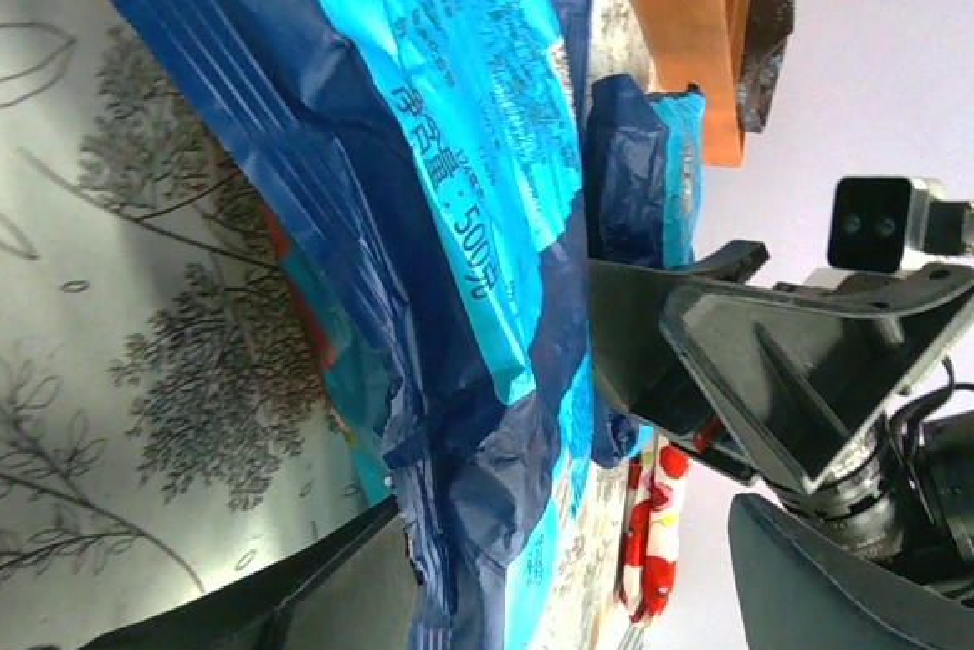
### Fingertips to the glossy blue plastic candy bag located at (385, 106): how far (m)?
0.082 metres

